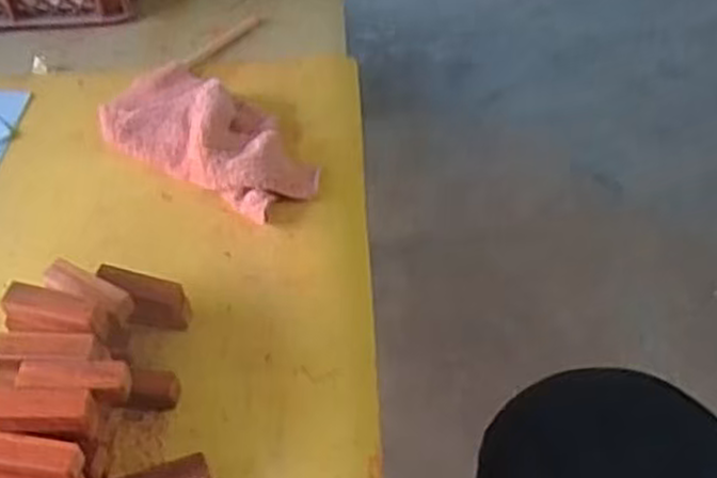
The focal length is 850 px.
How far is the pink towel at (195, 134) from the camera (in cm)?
86.3
